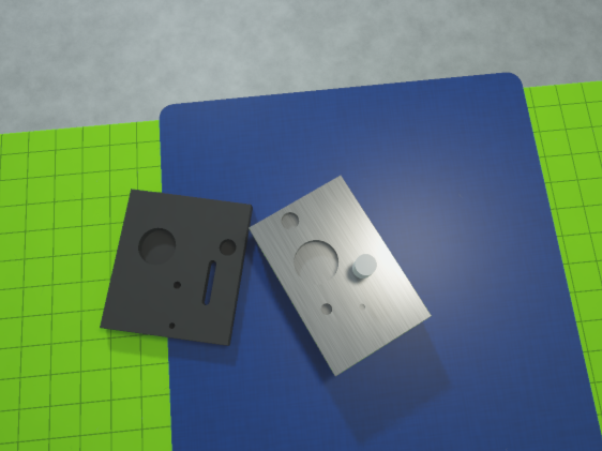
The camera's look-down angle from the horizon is 77°.
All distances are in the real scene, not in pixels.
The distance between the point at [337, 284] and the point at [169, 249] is 16.3 centimeters.
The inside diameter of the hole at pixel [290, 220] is 1.6 centimeters.
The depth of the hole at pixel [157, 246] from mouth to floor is 1.0 centimeters.
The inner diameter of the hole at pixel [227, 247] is 1.5 centimeters.
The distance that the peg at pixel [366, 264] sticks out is 2.3 centimeters.
